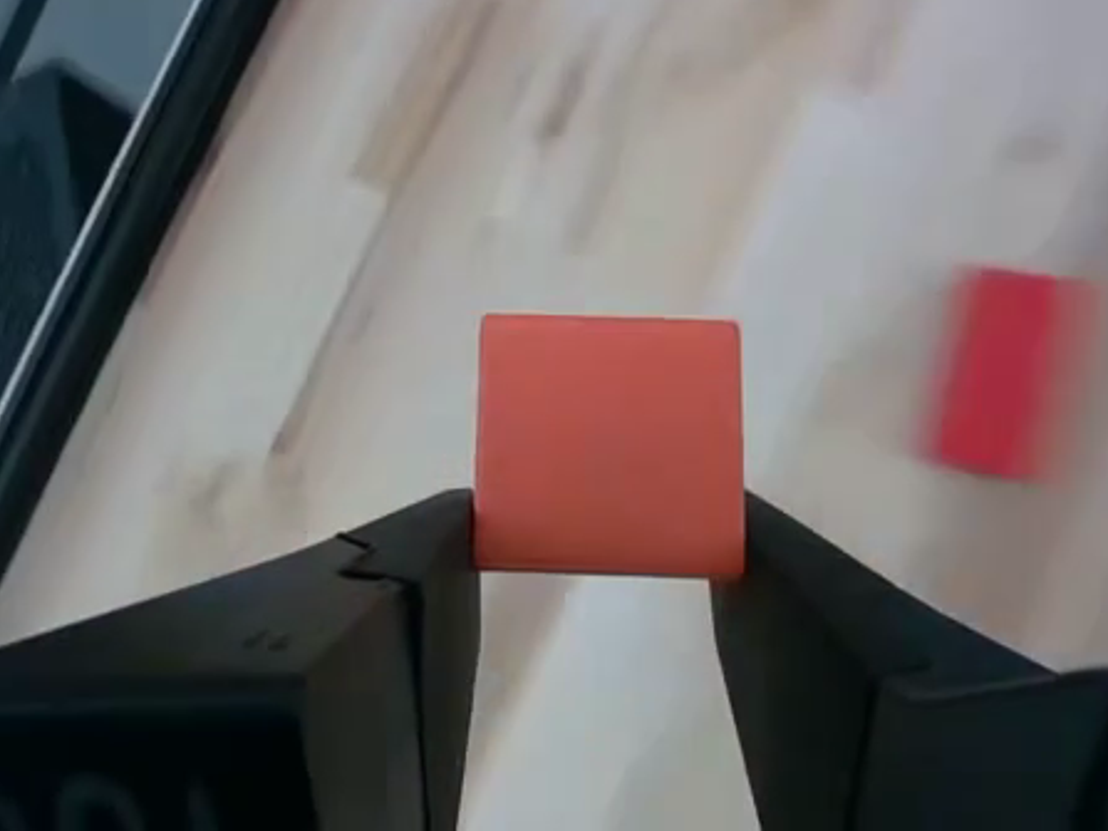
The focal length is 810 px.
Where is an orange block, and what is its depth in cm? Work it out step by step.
Position in the image: (608, 487)
Edges: (476, 441), (741, 449)
Span in the image = sqrt((741 - 476)**2 + (449 - 441)**2) = 265 px
True span ~ 2.9 cm
Depth = focal length * true span / span in the image = 810 * 2.9 / 265 = 8.9 cm
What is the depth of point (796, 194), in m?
0.272
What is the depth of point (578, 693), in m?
0.269
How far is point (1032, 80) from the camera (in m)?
0.256
